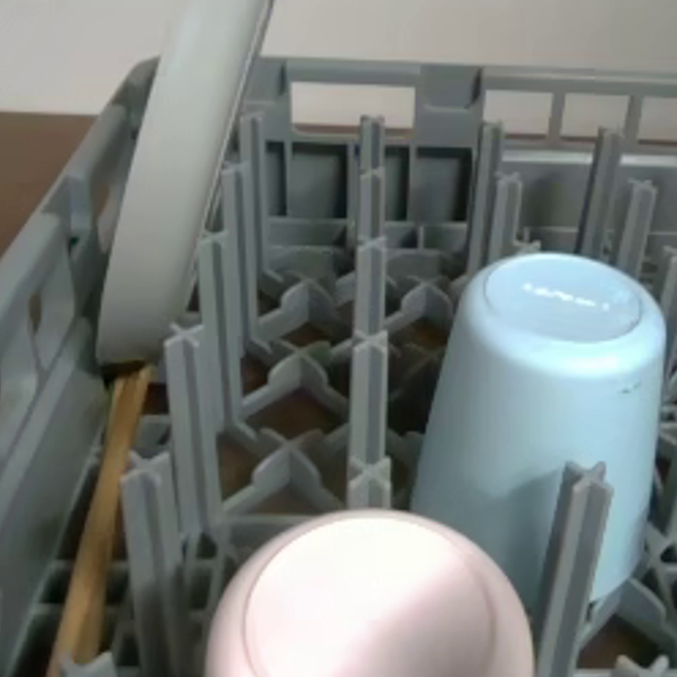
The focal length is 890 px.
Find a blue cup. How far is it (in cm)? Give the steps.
Location: (544, 389)
Opposite edges: (432, 412), (653, 449)
Span in the image = √((653 − 432)² + (449 − 412)²) = 224 px
True span ≈ 6.3 cm
Distance = focal length × true span ÷ span in the image = 890 × 6.3 ÷ 224 = 25.0 cm
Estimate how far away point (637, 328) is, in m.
0.240
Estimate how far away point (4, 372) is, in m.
0.263
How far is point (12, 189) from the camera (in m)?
0.520
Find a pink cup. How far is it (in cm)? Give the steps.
Location: (364, 621)
Opposite edges: (214, 618), (525, 618)
Span in the image = 525 − 214 = 311 px
True span ≈ 5.6 cm
Distance = focal length × true span ÷ span in the image = 890 × 5.6 ÷ 311 = 16.0 cm
